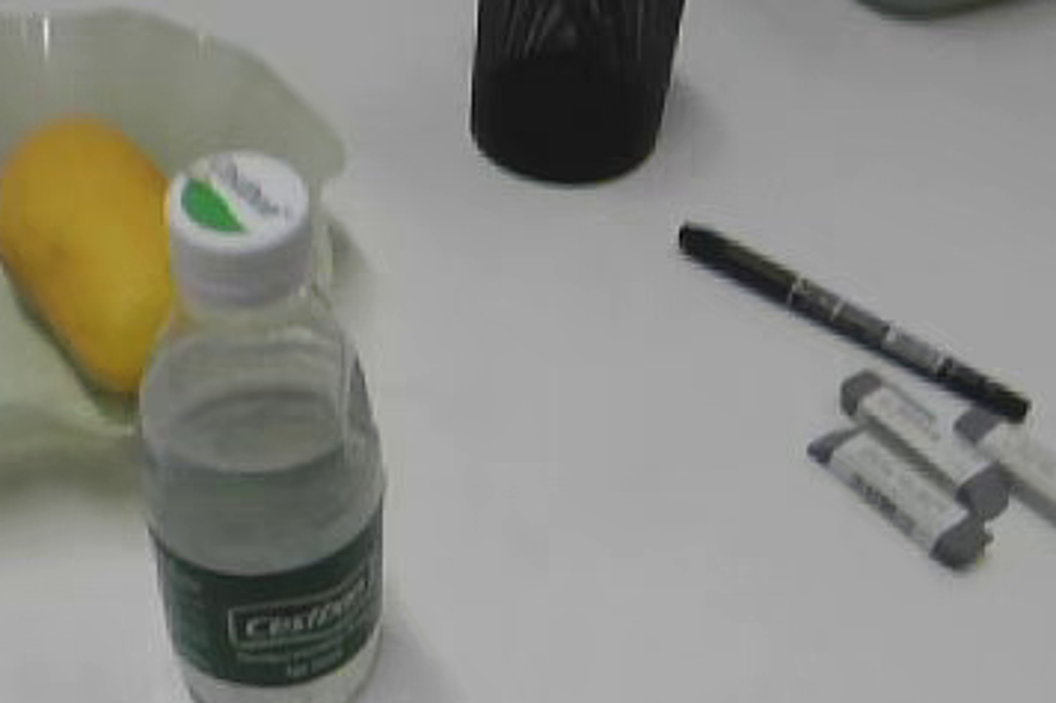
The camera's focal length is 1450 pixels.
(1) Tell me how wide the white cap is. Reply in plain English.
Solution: 29 millimetres or so.
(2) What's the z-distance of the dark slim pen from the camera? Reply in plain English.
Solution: It's about 541 millimetres away.
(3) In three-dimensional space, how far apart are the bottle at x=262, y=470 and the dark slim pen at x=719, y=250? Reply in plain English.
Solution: Close to 272 millimetres.
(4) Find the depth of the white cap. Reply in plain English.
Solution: Estimated at 303 millimetres.
